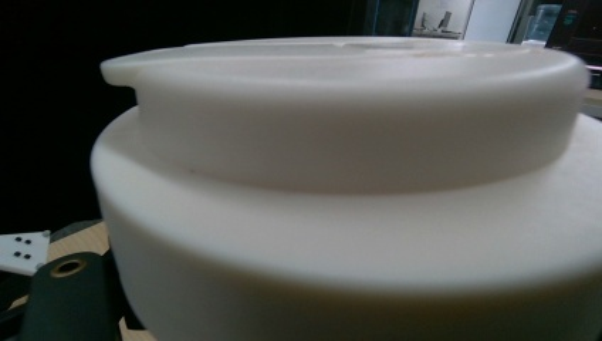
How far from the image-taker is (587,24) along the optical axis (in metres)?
1.346

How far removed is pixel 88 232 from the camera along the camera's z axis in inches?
18.05

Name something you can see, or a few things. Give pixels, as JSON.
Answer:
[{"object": "white lid", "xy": [341, 176]}]

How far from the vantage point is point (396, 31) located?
1.820 meters
